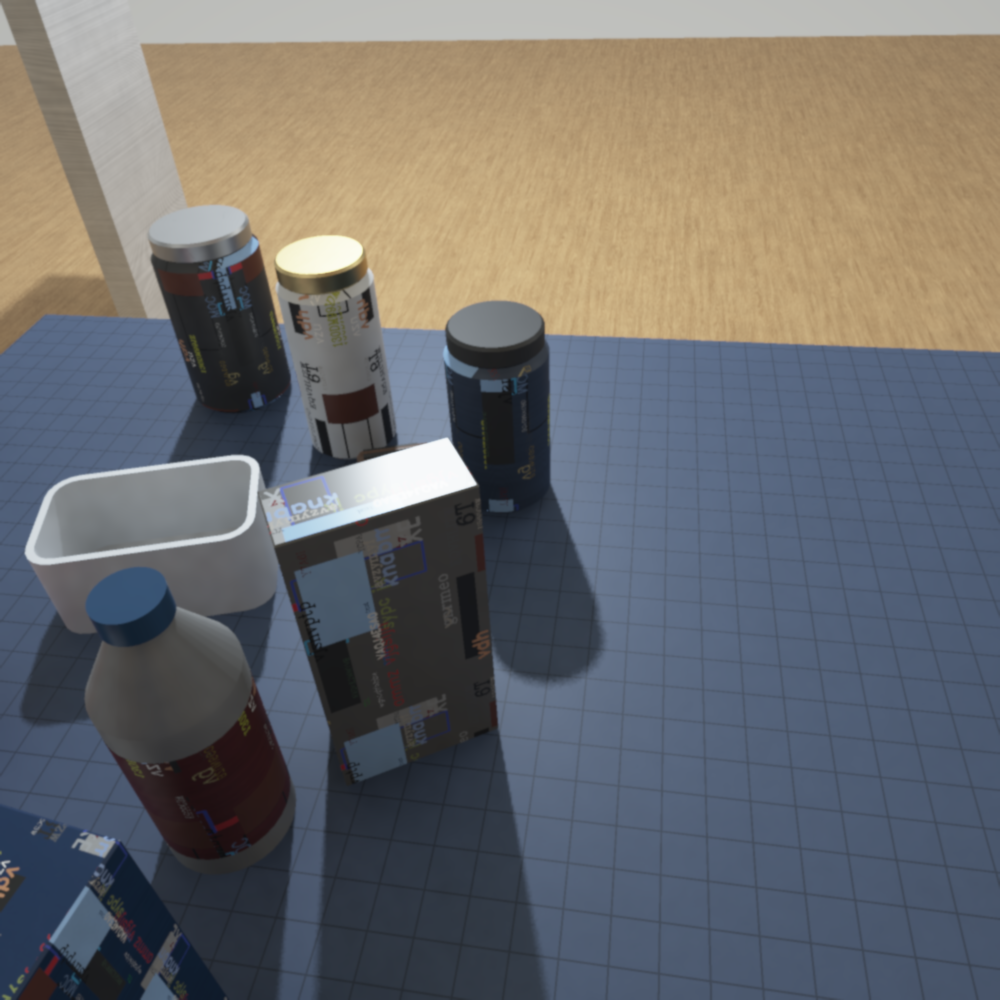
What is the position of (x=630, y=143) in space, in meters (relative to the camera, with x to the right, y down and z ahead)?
(0.479, -1.308, 3.143)

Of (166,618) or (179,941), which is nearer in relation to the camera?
(179,941)

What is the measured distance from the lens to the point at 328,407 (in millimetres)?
612

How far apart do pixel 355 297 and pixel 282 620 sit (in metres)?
0.21

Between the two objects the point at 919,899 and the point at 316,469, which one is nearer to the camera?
the point at 919,899

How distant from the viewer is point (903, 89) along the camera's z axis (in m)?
3.47

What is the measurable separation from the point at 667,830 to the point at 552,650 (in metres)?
0.12

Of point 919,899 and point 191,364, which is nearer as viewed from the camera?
point 919,899

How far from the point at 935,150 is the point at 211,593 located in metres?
3.21

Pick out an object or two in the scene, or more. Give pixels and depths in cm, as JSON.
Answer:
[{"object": "bottle", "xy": [186, 725], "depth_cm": 33.9}, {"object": "box", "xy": [390, 603], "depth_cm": 37.3}]

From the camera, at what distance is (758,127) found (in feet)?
10.53

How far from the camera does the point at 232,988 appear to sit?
37.2cm

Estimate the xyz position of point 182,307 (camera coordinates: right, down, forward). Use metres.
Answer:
(-0.236, -0.143, 0.637)

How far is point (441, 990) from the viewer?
0.37 metres

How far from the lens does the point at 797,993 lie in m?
0.36

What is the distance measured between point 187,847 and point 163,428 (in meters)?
0.39

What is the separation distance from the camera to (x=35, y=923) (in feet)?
0.67

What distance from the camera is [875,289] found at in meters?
2.24
